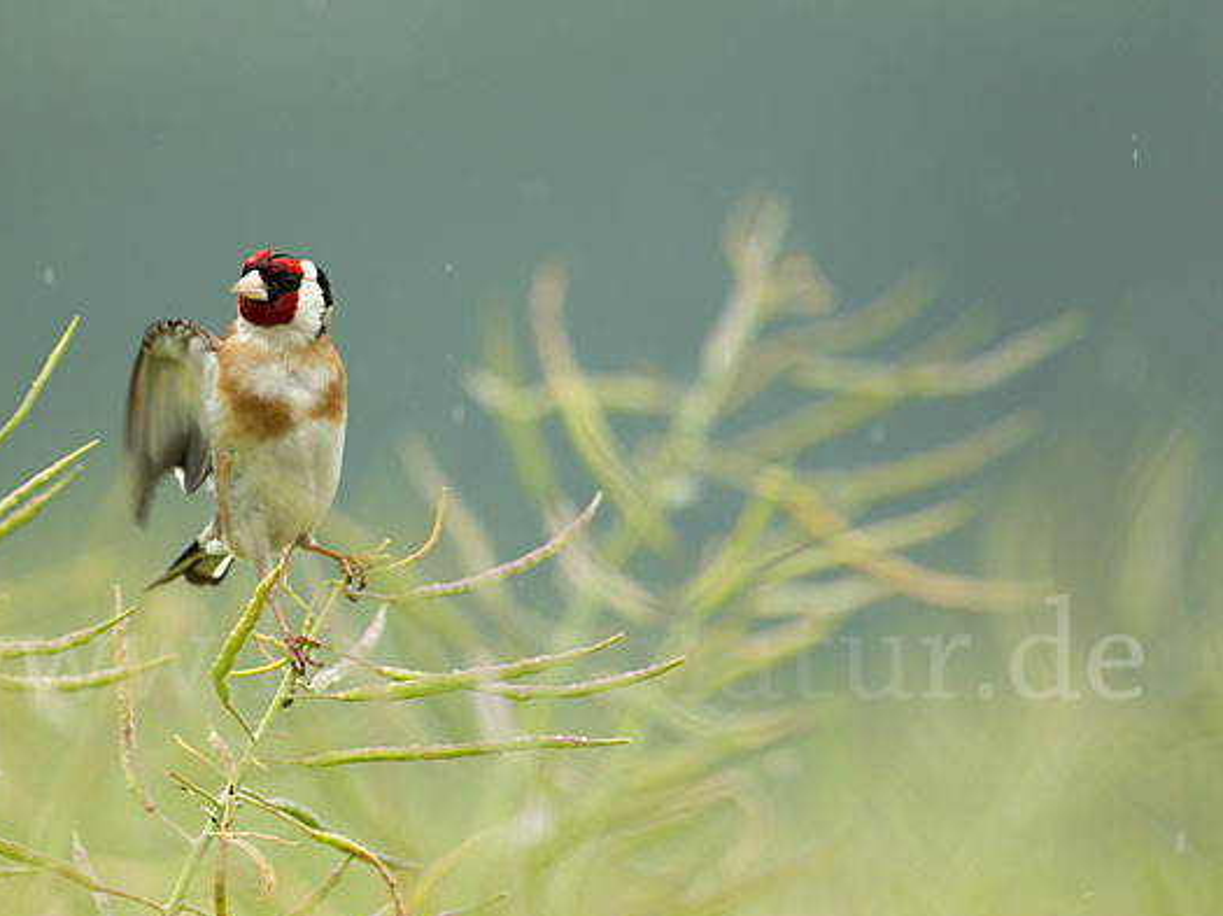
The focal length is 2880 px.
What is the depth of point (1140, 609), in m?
0.963
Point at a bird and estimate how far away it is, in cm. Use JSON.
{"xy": [245, 423], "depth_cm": 84.2}
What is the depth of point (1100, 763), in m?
0.938
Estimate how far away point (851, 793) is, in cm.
95.9
